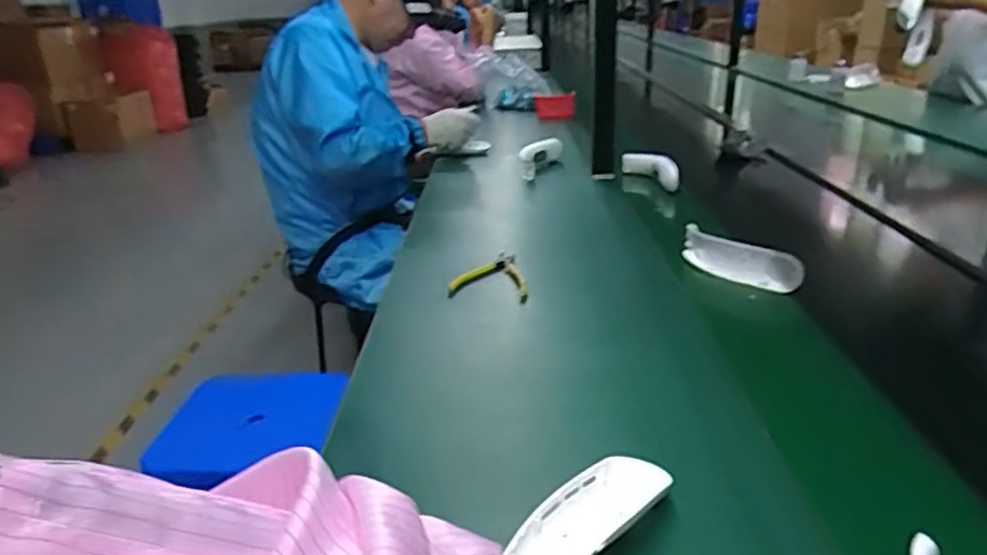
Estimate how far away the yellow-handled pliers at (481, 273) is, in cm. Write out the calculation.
Opposite edges: (448, 286), (528, 293)
Physical size across the line of sight ≈ 11.1 cm
Size in pixels = √((528 − 448)² + (293 − 286)²) = 80 px
Focal length ≈ 690 px
Depth = focal length × physical size ÷ size in pixels = 690 × 11.1 ÷ 80 = 95.7 cm
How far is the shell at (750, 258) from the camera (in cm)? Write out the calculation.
Opposite edges: (683, 244), (803, 281)
Physical size across the line of sight ≈ 17.4 cm
Size in pixels = √((803 − 683)² + (281 − 244)²) = 126 px
Depth = focal length × physical size ÷ size in pixels = 690 × 17.4 ÷ 126 = 95.3 cm
